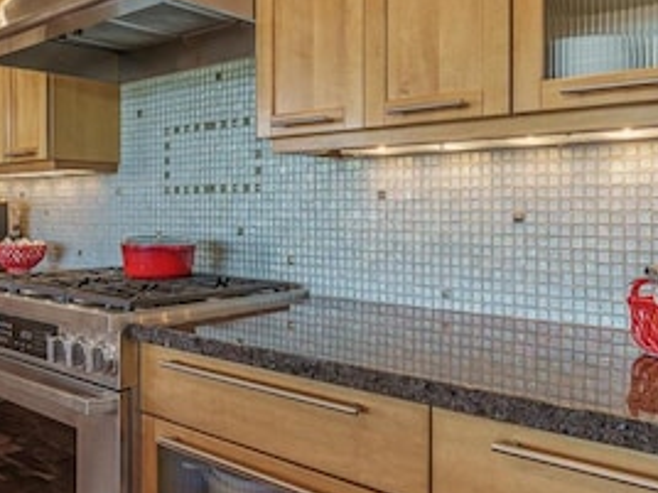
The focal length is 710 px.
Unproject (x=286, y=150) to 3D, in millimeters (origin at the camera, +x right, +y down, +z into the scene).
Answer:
(-117, -252, 1876)

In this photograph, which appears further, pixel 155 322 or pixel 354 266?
pixel 354 266

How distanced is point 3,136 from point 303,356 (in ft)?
6.76

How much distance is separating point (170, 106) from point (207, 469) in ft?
4.95

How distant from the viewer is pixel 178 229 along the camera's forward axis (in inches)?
103

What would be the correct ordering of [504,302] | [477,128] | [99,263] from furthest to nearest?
[99,263]
[504,302]
[477,128]

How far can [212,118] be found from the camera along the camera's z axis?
8.07 ft

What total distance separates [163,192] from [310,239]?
2.50 ft

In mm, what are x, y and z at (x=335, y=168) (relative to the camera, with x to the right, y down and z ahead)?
(13, -235, 2143)

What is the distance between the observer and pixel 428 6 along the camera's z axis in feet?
5.17

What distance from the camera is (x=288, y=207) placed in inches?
89.1

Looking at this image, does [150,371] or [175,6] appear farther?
[175,6]

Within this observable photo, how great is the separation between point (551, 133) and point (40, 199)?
2.49 m

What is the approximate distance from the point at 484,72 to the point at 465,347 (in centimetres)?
57

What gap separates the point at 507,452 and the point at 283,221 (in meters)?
1.33

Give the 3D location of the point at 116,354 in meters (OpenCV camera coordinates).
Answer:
(-0.50, 0.25, 1.64)

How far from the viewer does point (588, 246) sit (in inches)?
66.7

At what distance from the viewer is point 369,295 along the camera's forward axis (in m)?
2.06

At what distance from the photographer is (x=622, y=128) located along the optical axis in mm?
1395

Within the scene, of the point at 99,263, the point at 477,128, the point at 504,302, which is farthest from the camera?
the point at 99,263

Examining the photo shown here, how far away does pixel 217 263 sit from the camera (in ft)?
8.06

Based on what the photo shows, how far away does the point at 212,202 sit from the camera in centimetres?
248
